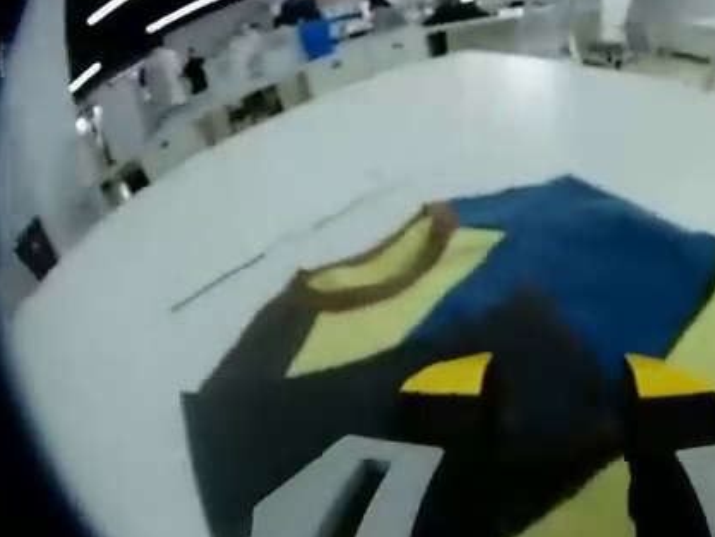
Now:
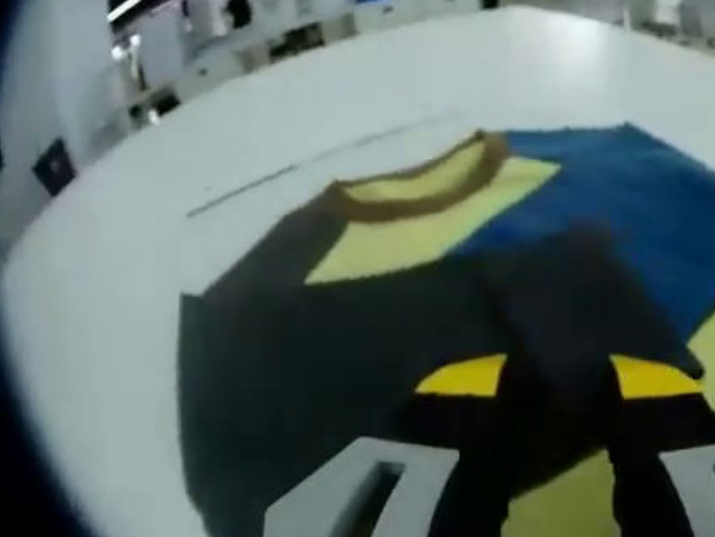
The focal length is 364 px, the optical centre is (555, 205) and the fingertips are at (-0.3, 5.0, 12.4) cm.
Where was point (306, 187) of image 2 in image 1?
[274, 278]
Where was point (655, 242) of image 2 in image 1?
[598, 299]
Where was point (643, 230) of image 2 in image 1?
[586, 289]
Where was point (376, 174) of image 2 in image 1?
[334, 260]
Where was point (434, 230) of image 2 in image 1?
[394, 315]
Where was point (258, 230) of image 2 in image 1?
[238, 325]
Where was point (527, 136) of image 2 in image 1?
[472, 202]
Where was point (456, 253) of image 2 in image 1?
[414, 335]
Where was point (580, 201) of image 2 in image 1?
[522, 268]
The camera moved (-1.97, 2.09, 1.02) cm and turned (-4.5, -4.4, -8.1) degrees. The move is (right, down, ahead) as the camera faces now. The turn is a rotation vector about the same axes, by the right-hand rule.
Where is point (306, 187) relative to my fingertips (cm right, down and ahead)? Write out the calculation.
In image 1: (274, 278)
Lens distortion: too large to triangulate
Depth by eye: about 22.0 cm
Right of the camera: about -18.2 cm
Down from the camera: about -1.3 cm
From the fingertips = (right, down, depth) - fingertips = (-18.2, -1.3, 22.0) - (-0.3, 5.0, 12.4) = (-17.9, -6.3, 9.6) cm
Between the fingers? no
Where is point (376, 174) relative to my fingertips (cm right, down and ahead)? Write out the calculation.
In image 1: (334, 260)
Lens distortion: too large to triangulate
Depth by eye: about 23.5 cm
Right of the camera: about -12.7 cm
Down from the camera: about -2.2 cm
From the fingertips = (right, down, depth) - fingertips = (-12.7, -2.2, 23.5) - (-0.3, 5.0, 12.4) = (-12.4, -7.2, 11.1) cm
Between the fingers? no
